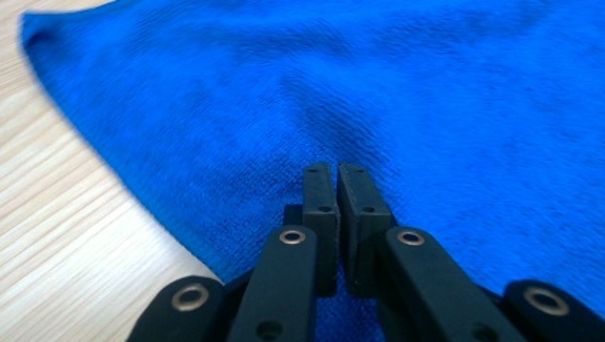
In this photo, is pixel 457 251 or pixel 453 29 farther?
pixel 453 29

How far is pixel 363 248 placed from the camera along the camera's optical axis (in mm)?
78

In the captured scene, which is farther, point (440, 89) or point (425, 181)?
point (440, 89)

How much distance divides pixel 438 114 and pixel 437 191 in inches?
1.80

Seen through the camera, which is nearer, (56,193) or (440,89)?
(56,193)

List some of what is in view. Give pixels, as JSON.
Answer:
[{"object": "blue cloth", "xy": [400, 93]}]

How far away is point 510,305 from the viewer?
0.056m

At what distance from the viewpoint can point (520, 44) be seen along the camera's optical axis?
6.67 inches

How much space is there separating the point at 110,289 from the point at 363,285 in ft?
0.344

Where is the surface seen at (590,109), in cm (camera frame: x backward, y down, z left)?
(-15.3, -3.1, -14.3)

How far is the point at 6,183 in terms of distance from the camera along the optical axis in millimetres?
140

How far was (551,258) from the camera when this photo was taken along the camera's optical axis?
112 millimetres

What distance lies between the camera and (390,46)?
166 millimetres

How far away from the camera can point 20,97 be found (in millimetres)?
157

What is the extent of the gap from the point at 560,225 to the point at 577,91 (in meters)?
0.084

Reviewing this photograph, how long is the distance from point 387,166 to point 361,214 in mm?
59

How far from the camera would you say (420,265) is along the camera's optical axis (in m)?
0.061

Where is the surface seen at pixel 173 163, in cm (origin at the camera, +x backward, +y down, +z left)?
(-13.4, -0.4, 5.6)
